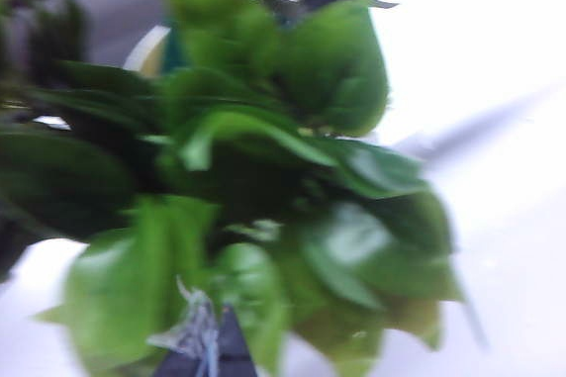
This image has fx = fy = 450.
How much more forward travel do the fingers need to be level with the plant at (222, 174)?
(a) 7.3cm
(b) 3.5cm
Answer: a
